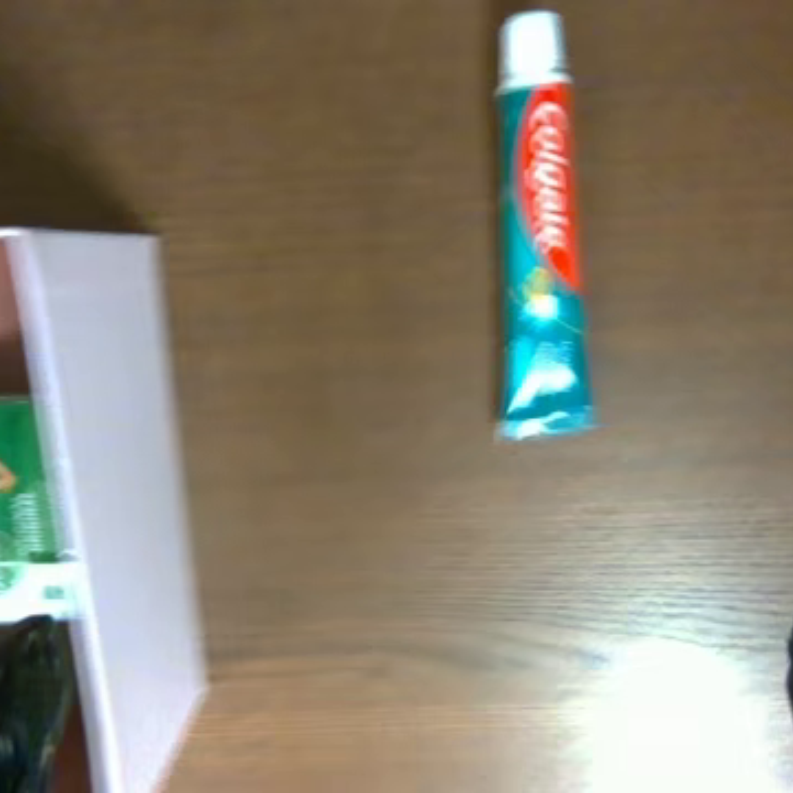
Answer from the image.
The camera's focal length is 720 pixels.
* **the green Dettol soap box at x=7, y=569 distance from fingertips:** 0.228 metres
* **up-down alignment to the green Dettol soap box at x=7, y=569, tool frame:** 0.098 metres down
